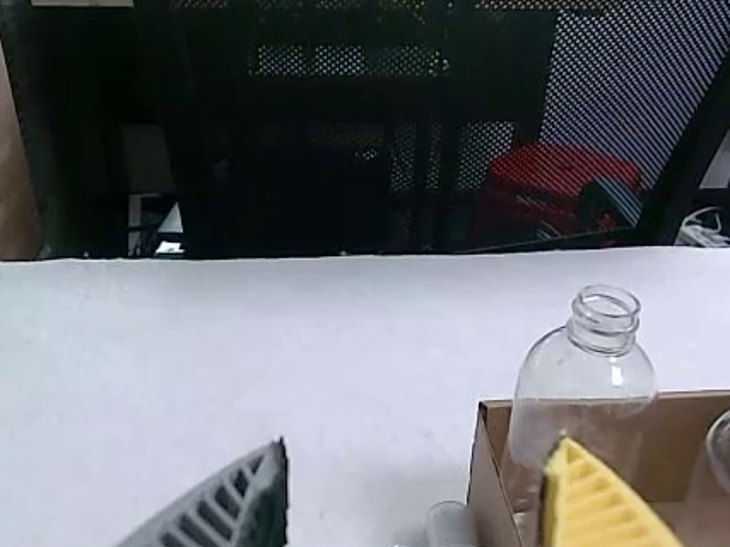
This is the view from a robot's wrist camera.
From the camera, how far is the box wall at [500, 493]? about 27 cm
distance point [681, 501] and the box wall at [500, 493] about 10 cm
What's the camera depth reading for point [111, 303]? about 46 cm
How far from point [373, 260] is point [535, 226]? about 26 cm
